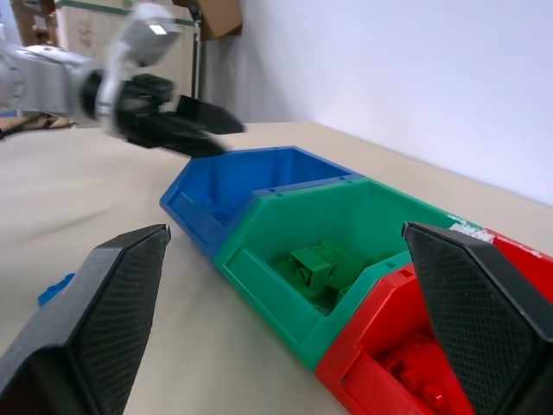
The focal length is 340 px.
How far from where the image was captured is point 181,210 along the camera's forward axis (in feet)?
1.070

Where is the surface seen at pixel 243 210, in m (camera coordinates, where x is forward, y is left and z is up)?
(0.275, 0.022, -0.003)

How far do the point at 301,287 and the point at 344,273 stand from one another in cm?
3.9

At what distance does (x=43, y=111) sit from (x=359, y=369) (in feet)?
1.033

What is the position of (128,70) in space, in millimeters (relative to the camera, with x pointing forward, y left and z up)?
(290, 122, 116)

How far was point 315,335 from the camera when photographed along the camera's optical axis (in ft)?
0.650

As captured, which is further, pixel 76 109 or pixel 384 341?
pixel 76 109

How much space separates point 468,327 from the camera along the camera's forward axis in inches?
2.80

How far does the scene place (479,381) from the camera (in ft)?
0.223

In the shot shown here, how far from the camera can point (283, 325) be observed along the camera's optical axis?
0.214 metres

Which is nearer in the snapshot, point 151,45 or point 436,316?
point 436,316

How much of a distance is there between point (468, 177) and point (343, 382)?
63.4 cm

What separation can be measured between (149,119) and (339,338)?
8.97 inches

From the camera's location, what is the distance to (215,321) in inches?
9.77

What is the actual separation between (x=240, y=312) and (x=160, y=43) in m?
0.220

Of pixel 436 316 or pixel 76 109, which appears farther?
pixel 76 109

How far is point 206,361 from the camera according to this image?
0.708ft

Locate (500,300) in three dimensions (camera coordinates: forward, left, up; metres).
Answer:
(0.062, -0.042, -0.017)

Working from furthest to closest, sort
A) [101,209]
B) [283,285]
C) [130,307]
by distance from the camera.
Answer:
[101,209], [283,285], [130,307]

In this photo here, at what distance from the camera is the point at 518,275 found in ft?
0.218

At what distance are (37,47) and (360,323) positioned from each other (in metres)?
0.342

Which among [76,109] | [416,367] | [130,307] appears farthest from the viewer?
[76,109]

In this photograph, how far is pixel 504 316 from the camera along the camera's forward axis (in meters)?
0.061
